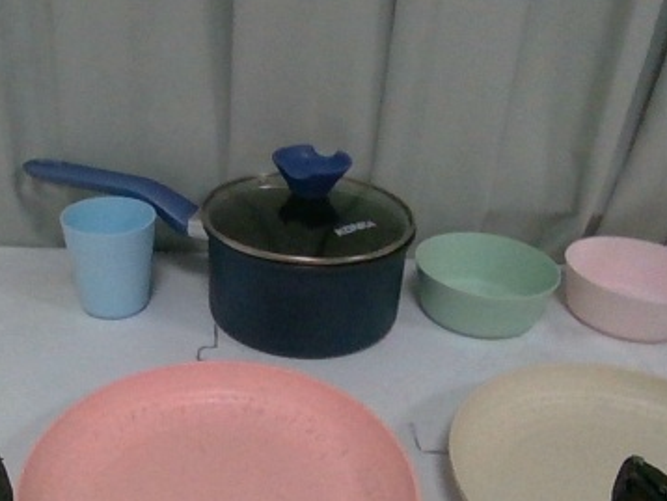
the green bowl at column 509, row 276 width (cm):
11.1
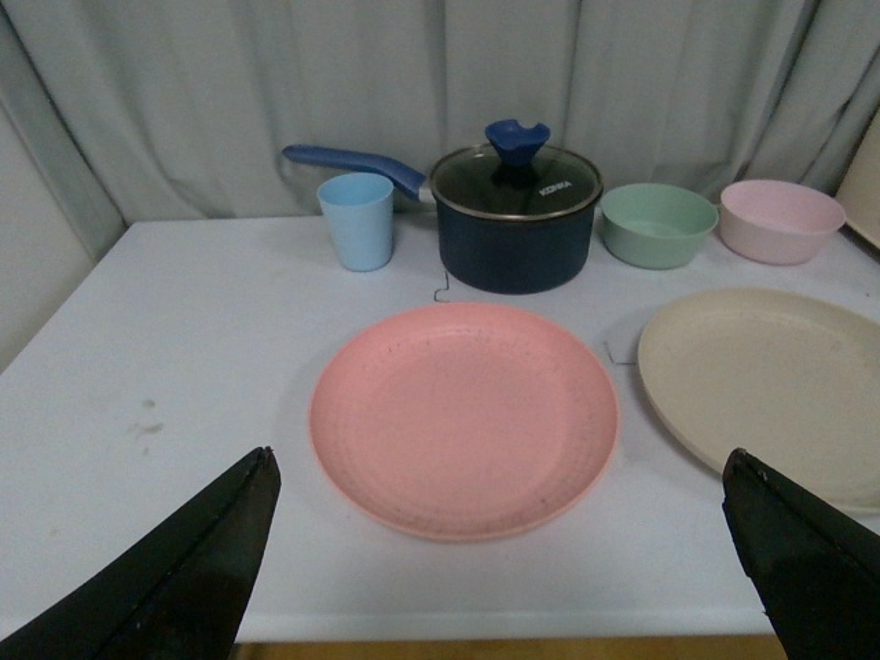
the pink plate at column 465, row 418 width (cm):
22.1
